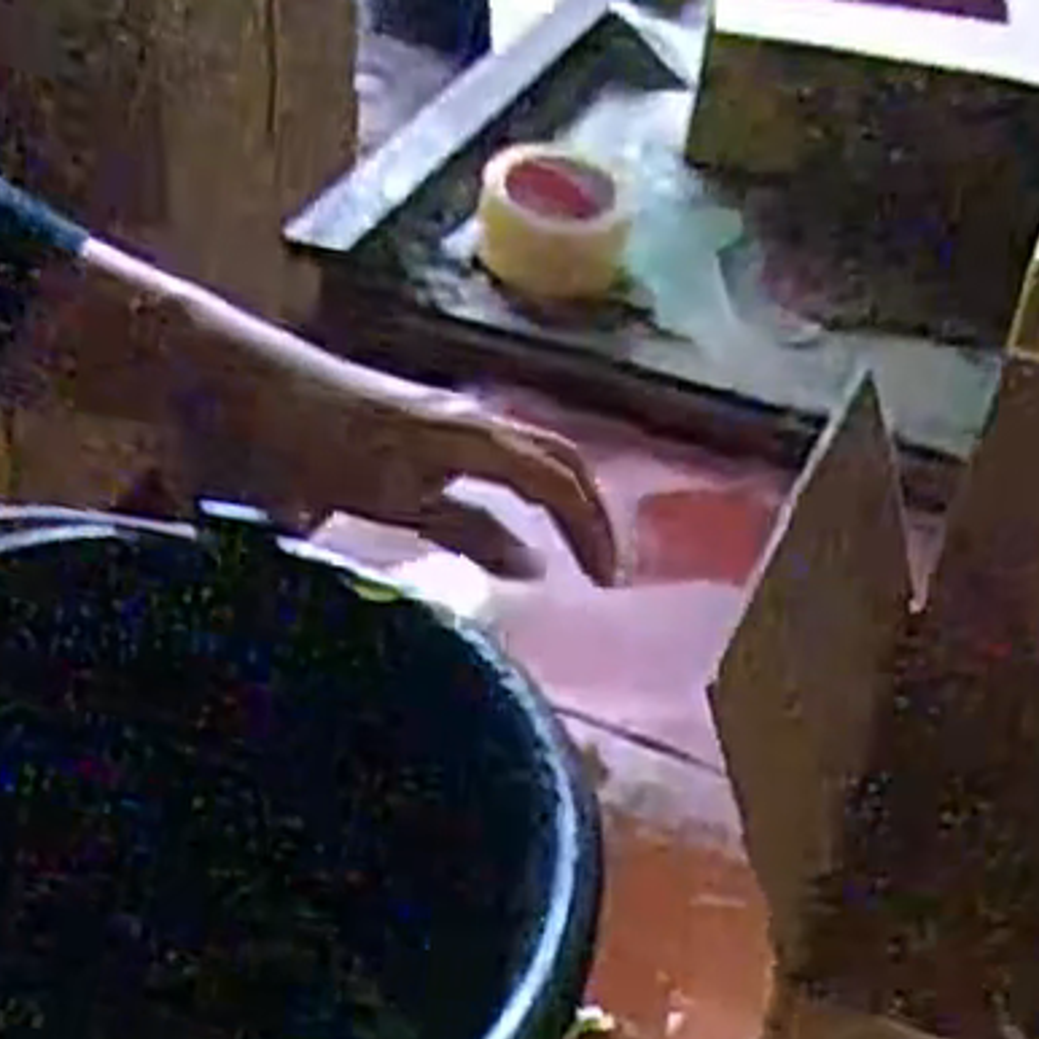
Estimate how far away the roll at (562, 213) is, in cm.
118.4
